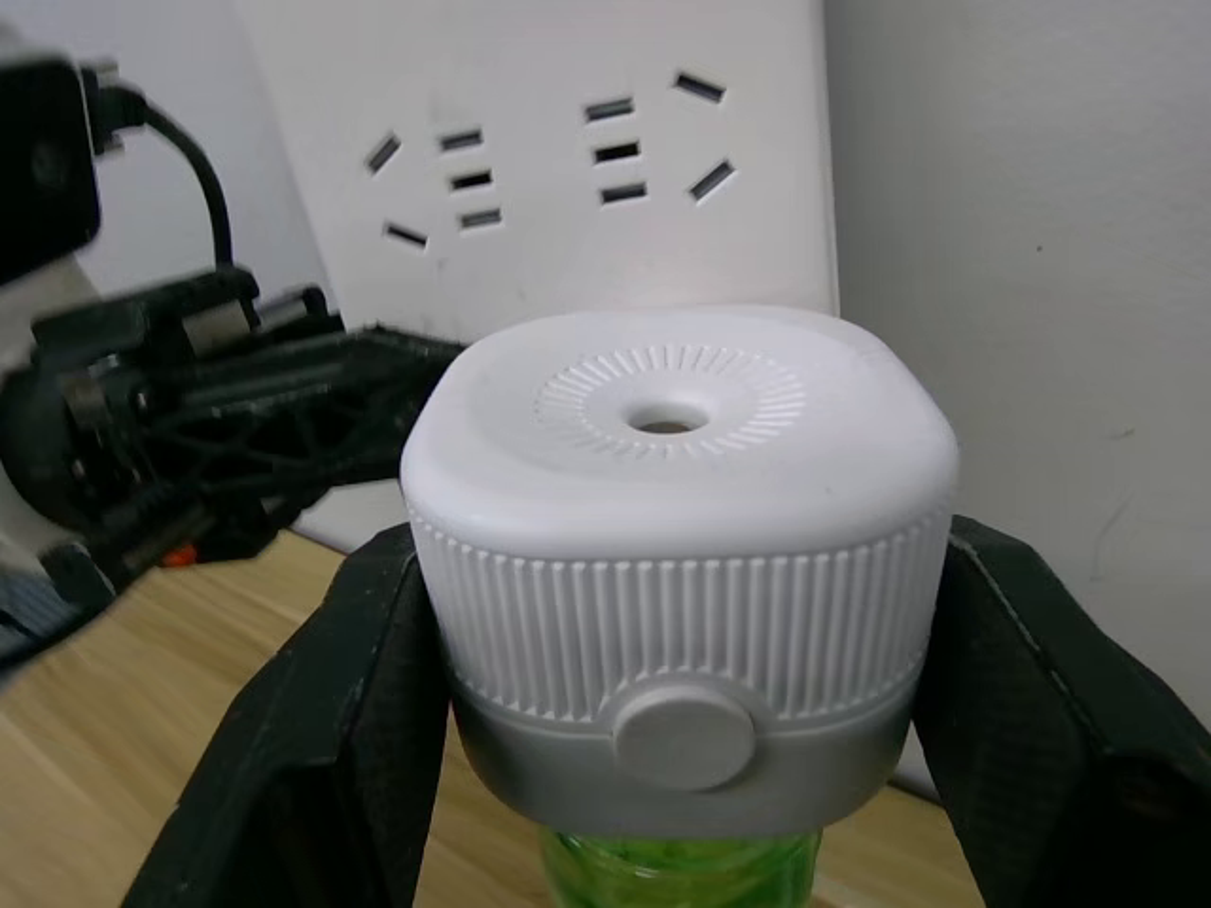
Hey, how wide's the white mosquito repellent heater at column 678, row 511?
a) 35.6 cm
b) 4.9 cm
c) 9.5 cm
d) 18.4 cm
Answer:
b) 4.9 cm
How far does the white mosquito repellent heater at column 678, row 511 lie from the point of view of this shot?
a) 6.2 cm
b) 3.8 cm
Answer:
a) 6.2 cm
Estimate how far from the lens the green liquid bottle is.
a) 4.0 cm
b) 8.7 cm
Answer:
b) 8.7 cm
